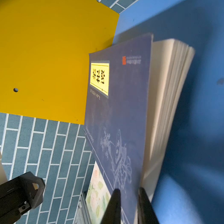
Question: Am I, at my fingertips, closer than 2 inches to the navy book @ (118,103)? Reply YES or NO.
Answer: NO

